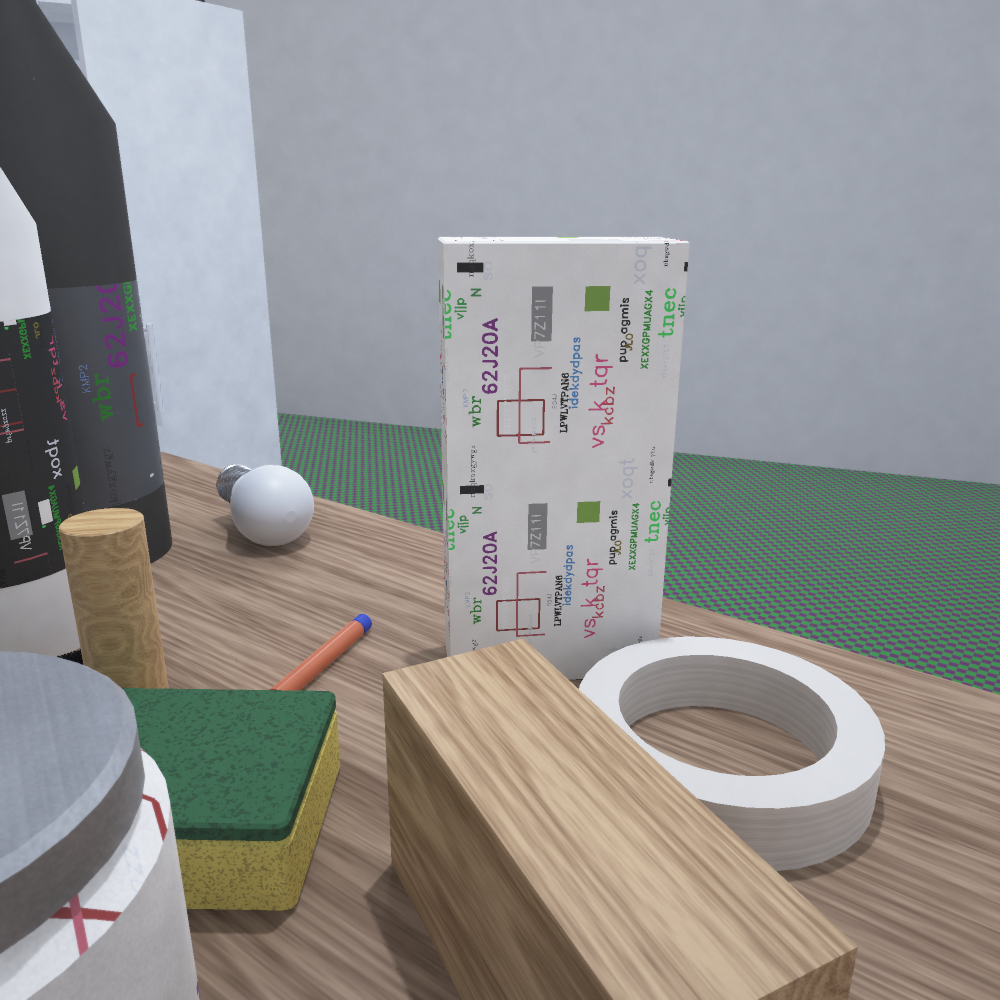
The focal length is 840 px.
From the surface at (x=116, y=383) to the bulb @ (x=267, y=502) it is 100 mm.
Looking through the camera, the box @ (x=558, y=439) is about 327 mm away.
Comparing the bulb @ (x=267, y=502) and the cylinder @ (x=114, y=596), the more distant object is the bulb.
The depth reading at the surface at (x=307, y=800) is 257 mm.
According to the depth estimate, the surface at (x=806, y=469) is 2859 mm from the camera.
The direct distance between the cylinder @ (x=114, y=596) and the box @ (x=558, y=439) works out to 170 mm.
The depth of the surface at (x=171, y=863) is 155 mm.
